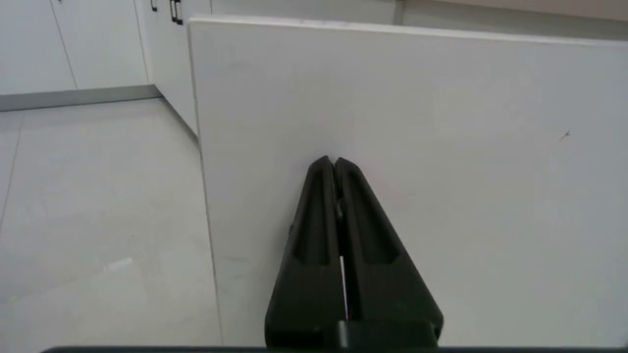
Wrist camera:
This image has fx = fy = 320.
Question: How far away does the door panel at (471, 137) sit from the point where this was shot? In centimeters, please. Reply in plain English.
Answer: The depth is 12.6 cm.

Question: How much more distant from the viewpoint is pixel (120, 48) than pixel (94, 247)? In centimeters, please. Reply in plain English.
Answer: Pixel (120, 48) sits 76.1 cm further back.

Question: Please determine how far apart pixel (120, 48) and the door panel at (471, 137) are. In centimeters, please. Reply in plain English.
Answer: 207.2 cm or so.

Question: Estimate how far from the lens pixel (392, 133) is. In centimeters, please. Reply in plain English.
Answer: Its depth is about 12.2 cm.

Question: Estimate depth: pixel (340, 44). In centimeters, please. Reply in plain English.
Answer: Somewhere near 10.4 cm.

Question: Distance, pixel (94, 247) to pixel (182, 296)? In centimeters, please. Reply in plain English.
Answer: Roughly 36.5 cm.

Question: Quick one: depth of pixel (551, 140)? In centimeters, please. Reply in plain English.
Answer: It's 13.2 cm away.

Question: Seen from the camera, which is farther off, pixel (182, 296) or pixel (393, 31)? Reply in plain English.
Answer: Pixel (182, 296) lies farther out.

